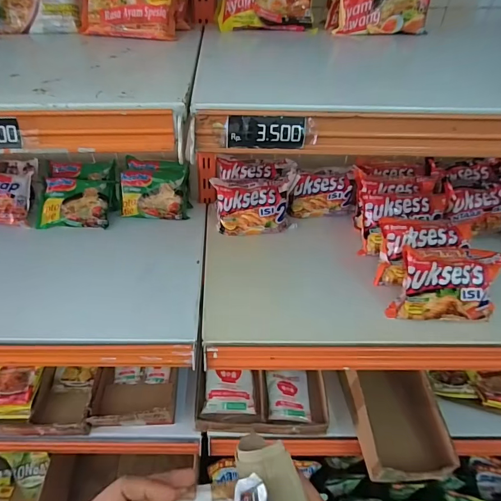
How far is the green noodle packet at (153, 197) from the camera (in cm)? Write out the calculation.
Endpoints: (121, 194), (186, 194)
Real size ≈ 13.3 cm
Apparent size = 186 − 121 = 65 px
Focal length ≈ 360 px
Distance = focal length × real size / apparent size = 360 × 13.3 / 65 = 73.7 cm
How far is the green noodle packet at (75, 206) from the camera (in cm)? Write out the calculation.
Endpoints: (41, 202), (112, 202)
Real size ≈ 14.2 cm
Apparent size = 112 − 41 = 71 px
Distance = focal length × real size / apparent size = 360 × 14.2 / 71 = 72.0 cm
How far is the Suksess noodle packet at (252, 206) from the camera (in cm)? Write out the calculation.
Endpoints: (210, 182), (294, 182)
Real size ≈ 16.0 cm
Apparent size = 294 − 210 = 84 px
Distance = focal length × real size / apparent size = 360 × 16.0 / 84 = 68.6 cm
